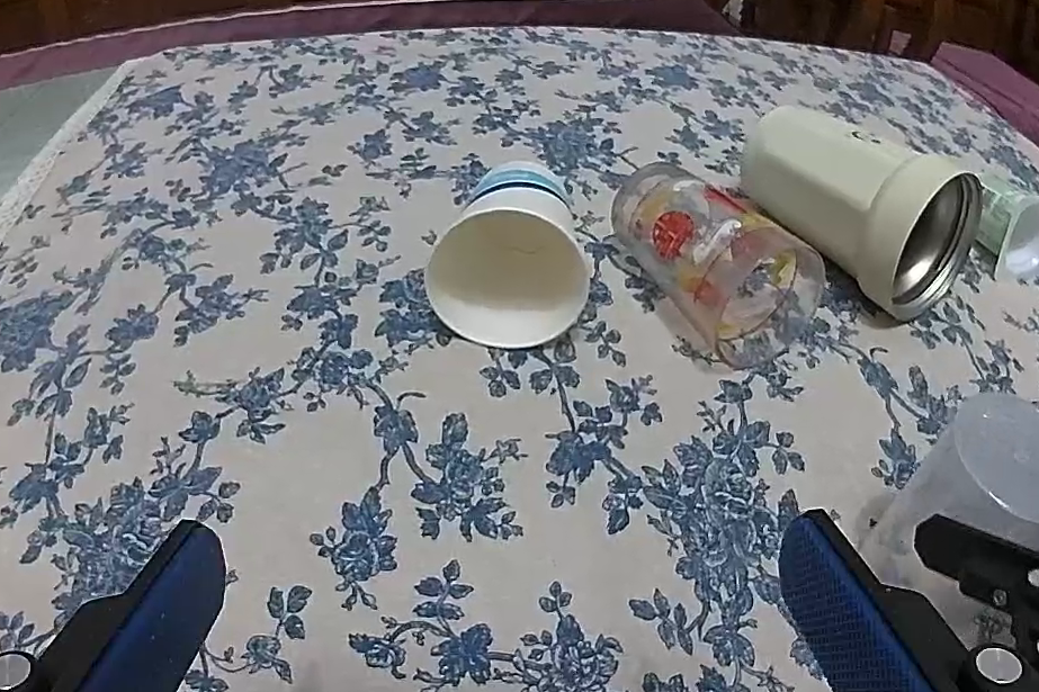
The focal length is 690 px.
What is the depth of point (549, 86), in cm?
56.6
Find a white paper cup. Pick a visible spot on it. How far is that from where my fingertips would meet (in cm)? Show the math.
Where the fingertips would meet: pixel (503, 507), depth ≈ 13.1 cm
White paper cup: pixel (508, 276), depth ≈ 30.5 cm
Forward = object depth - fingertip depth = 30.5 - 13.1 = 17.4 cm
Right of the fingertips ≈ 0.2 cm
Down from the fingertips ≈ -5.7 cm
Distance = √(forward² + right² + down²) = √(17.4² + 0.2² + (-5.7)²) = 18.3 cm
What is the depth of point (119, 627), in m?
0.078
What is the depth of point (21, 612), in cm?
19.8
